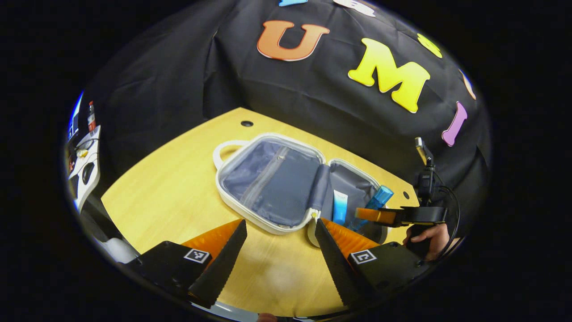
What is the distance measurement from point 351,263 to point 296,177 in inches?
11.63

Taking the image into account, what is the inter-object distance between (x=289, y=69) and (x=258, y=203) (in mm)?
586

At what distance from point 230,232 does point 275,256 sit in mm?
185

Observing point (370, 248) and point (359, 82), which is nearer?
point (370, 248)

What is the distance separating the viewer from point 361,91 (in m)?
0.449

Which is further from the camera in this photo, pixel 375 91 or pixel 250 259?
pixel 375 91

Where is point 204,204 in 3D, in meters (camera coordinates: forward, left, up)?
(0.266, 0.176, -0.100)

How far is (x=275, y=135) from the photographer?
1.402 ft

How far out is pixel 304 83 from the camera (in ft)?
1.676

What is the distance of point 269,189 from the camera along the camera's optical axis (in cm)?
30.7

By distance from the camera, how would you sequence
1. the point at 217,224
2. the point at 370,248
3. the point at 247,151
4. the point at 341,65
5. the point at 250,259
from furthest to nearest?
the point at 341,65 > the point at 247,151 > the point at 217,224 > the point at 250,259 > the point at 370,248

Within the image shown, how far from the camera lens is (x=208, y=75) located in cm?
52.5

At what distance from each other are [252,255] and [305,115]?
0.611 metres

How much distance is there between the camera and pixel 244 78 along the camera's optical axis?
0.550m

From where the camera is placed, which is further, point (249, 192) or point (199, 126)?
point (199, 126)

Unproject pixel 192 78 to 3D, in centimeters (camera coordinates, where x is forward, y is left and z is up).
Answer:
(47.4, 46.4, 48.3)

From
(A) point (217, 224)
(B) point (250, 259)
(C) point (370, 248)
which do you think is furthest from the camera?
(A) point (217, 224)

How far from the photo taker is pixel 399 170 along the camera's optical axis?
0.607 metres

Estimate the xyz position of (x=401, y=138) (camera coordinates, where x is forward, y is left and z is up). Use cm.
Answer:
(49.8, -54.0, 13.5)

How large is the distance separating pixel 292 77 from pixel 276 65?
97mm

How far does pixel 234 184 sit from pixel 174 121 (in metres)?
0.625

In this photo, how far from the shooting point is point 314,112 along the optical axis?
58.3cm

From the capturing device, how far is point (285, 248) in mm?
246
